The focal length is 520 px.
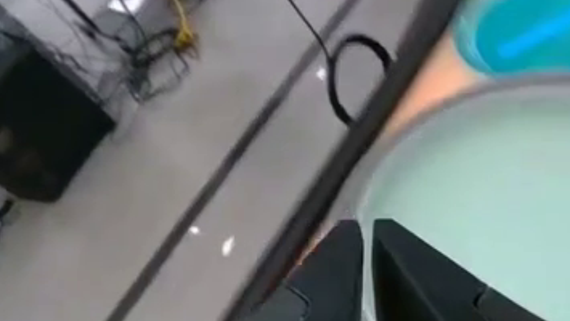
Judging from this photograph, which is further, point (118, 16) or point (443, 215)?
point (118, 16)

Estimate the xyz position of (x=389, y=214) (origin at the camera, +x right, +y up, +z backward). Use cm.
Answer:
(7.6, -3.9, -37.2)

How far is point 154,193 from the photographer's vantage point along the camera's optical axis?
2015mm

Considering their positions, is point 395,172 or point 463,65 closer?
point 395,172

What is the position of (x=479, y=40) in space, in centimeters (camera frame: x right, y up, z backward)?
(17.1, 10.5, -44.7)

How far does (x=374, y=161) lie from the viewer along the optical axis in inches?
15.79

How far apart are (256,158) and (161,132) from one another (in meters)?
0.582

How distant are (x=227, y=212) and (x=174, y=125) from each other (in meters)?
0.614

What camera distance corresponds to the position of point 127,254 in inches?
74.29

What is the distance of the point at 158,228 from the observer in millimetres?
1890

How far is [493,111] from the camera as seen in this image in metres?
0.384

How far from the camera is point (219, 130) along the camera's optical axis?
205.4cm

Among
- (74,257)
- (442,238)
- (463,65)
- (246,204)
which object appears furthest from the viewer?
(74,257)

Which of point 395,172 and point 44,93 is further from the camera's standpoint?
point 44,93

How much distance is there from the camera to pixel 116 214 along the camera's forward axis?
2.058 m

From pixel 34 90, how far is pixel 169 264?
3.189 feet

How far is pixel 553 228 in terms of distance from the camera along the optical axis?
1.036 feet

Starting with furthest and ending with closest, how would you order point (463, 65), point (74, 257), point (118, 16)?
point (118, 16) > point (74, 257) > point (463, 65)

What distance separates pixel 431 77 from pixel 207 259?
4.429 feet

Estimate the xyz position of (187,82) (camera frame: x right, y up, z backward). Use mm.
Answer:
(-435, 350, -2375)

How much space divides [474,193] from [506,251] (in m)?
0.050

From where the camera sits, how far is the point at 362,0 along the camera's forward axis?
6.836ft

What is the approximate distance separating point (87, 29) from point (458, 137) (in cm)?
290.3
